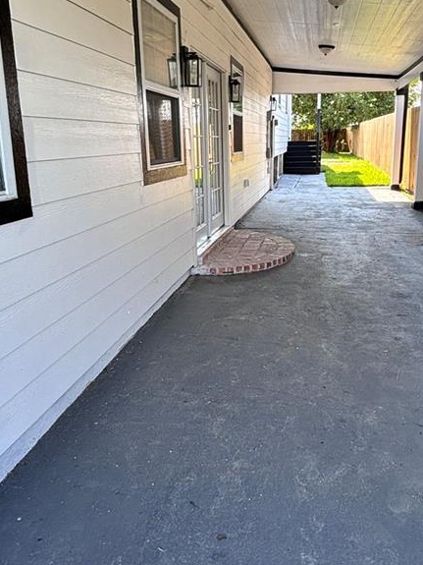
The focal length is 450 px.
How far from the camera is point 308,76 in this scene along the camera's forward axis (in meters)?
10.2

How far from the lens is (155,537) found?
5.27 feet

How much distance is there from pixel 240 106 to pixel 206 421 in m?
5.53

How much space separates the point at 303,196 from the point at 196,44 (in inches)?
251

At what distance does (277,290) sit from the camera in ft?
13.1

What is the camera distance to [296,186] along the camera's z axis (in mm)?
12190

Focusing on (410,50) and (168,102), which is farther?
(410,50)

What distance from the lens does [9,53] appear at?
1.71 meters

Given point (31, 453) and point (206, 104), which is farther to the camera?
point (206, 104)

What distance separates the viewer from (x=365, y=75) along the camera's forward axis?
1004 cm

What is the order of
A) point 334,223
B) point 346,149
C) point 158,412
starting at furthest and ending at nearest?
point 346,149 > point 334,223 > point 158,412

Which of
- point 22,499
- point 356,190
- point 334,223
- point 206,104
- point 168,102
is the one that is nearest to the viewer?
point 22,499

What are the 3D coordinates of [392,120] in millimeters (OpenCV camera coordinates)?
(5416, -4859, 13057)

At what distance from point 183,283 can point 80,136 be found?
2.10 m

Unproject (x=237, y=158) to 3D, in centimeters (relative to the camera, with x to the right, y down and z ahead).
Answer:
(40, -187, 668)

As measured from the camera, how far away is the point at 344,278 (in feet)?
14.1

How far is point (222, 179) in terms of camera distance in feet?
19.5

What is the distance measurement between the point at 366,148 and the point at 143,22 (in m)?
17.5

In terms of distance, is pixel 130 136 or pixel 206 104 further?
pixel 206 104

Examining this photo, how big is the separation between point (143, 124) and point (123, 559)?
2.49 meters

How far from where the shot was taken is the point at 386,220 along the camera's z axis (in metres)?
7.12

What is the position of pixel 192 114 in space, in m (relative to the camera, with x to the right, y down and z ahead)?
(-0.19, -1.70, 4.45)

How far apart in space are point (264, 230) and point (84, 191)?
4.39 meters
